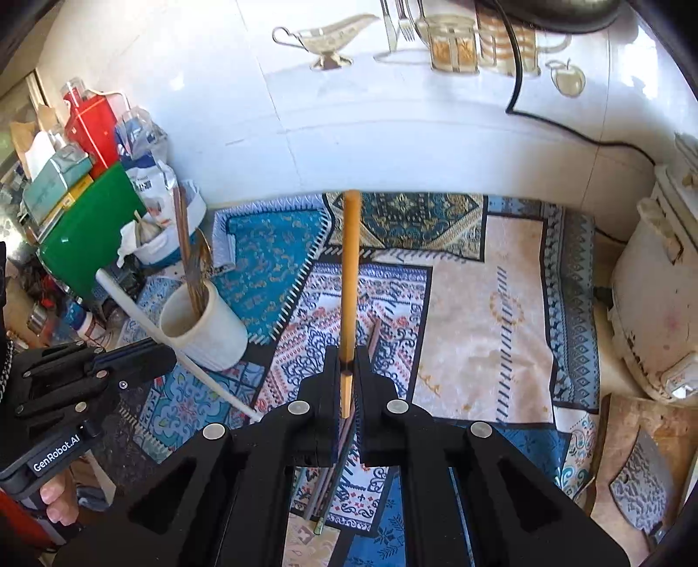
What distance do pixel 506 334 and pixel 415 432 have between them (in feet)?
0.873

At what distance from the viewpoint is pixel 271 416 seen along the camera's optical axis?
2.92 inches

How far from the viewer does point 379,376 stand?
97mm

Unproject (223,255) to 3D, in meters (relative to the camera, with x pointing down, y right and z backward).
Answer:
(-0.056, -0.202, -0.431)

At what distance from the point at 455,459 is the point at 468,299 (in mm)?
278

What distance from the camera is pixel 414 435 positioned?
2.59 inches

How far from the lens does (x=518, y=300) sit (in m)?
0.292

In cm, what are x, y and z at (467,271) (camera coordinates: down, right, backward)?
(-2.2, 16.8, -33.1)

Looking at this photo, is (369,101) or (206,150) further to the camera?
(206,150)

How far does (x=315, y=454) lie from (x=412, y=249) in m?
0.344

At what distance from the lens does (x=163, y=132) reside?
0.343 metres

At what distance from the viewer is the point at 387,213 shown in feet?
1.293

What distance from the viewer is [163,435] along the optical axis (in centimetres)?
27.6

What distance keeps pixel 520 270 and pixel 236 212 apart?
0.488 m

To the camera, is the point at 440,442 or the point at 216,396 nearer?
the point at 440,442

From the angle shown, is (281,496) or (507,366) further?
(507,366)

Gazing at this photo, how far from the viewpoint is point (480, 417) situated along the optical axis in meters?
0.227

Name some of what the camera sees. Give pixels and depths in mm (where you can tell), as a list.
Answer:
- cloth (480, 314): 294 mm
- tan chopstick (350, 271)
